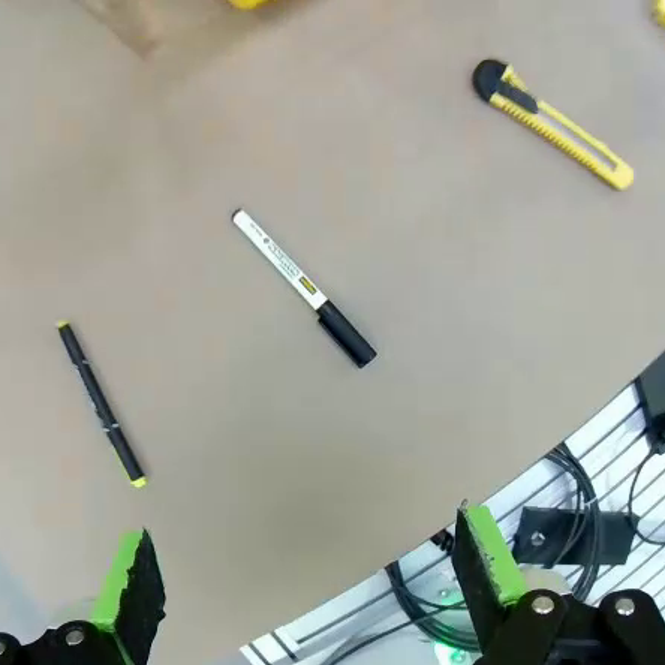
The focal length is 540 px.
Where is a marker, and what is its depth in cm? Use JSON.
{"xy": [331, 321], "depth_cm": 36.0}
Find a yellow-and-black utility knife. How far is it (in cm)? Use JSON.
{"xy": [499, 86], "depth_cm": 33.4}
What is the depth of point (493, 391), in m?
0.363
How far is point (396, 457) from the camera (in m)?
0.372
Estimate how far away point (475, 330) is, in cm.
36.1
